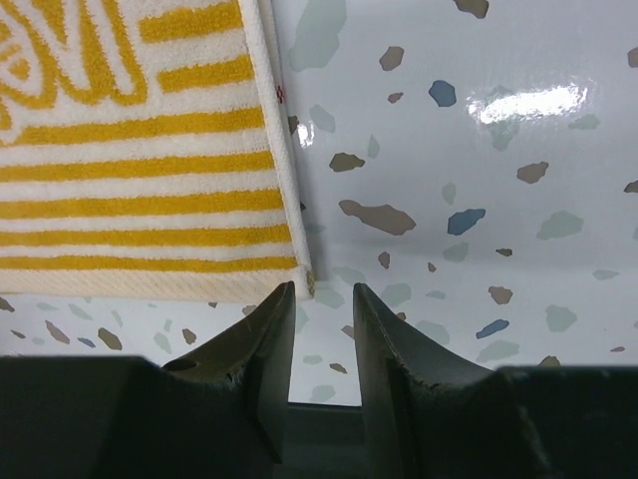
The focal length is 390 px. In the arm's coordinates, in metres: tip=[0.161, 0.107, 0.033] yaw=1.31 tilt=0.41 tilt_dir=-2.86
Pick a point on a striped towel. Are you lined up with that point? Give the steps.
Striped towel: at (147, 175)
Where the gripper would land: (338, 254)
Gap right in the picture ~ -0.085 m
Gap up in the picture ~ 0.031 m
Picture right, in the arm's axes = (cos(yaw), sin(yaw)) = (cos(1.31), sin(1.31)) = (0.258, 0.966)
Picture up, in the arm's axes = (-sin(yaw), cos(yaw)) = (-0.966, 0.258)
Move = gap right * picture right + gap up * picture up = -0.085 * (0.258, 0.966) + 0.031 * (-0.966, 0.258) = (-0.052, -0.074) m
Target = tip + move = (0.161, 0.107) + (-0.052, -0.074) = (0.109, 0.033) m
Length of the move = sqrt((-0.052)**2 + (-0.074)**2) = 0.090 m
Lined up (within 0.02 m)? 0.090 >= 0.02, so no
